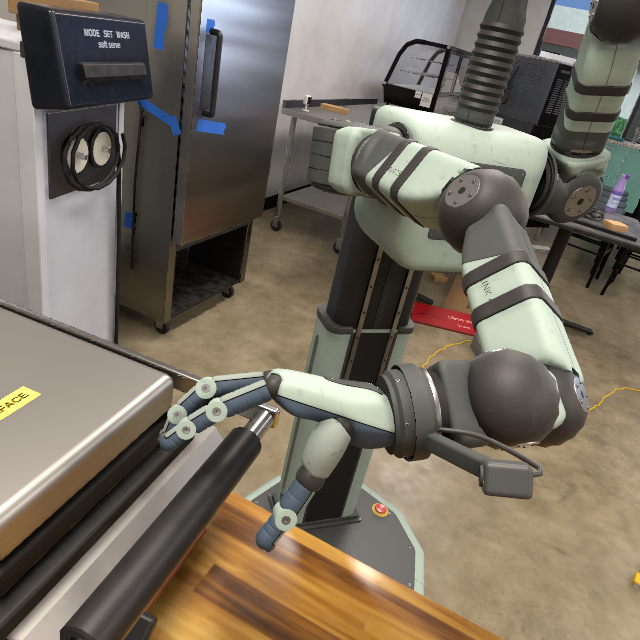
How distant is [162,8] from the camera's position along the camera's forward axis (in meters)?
1.912

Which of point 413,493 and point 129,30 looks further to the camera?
point 413,493

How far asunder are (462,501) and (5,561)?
6.168ft

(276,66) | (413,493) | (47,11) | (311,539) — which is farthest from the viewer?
(276,66)

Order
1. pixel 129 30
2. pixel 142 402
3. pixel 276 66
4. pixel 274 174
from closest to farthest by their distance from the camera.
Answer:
pixel 142 402 < pixel 129 30 < pixel 276 66 < pixel 274 174

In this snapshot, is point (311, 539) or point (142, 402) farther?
point (311, 539)

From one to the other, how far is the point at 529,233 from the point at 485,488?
5.773 meters

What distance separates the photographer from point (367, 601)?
0.517 m

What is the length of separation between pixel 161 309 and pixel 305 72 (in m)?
2.760

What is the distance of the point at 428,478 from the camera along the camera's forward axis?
80.58 inches

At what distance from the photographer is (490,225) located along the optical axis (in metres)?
0.517

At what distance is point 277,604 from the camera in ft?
1.628

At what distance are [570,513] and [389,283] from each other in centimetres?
145.1

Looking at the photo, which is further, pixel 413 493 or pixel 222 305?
pixel 222 305

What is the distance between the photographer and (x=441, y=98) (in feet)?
17.197

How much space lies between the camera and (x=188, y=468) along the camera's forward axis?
1.487ft

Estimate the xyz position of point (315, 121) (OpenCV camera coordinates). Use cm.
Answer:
(-3.0, -131.8, 362.1)

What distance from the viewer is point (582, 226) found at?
2.989 metres

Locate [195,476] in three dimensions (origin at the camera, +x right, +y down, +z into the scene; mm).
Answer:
(-79, 100, 348)

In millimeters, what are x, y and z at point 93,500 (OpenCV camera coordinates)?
(-153, 122, 368)

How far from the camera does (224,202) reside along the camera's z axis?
2434mm

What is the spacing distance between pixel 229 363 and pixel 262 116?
3.685 ft

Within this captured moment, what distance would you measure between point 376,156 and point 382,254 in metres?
0.400
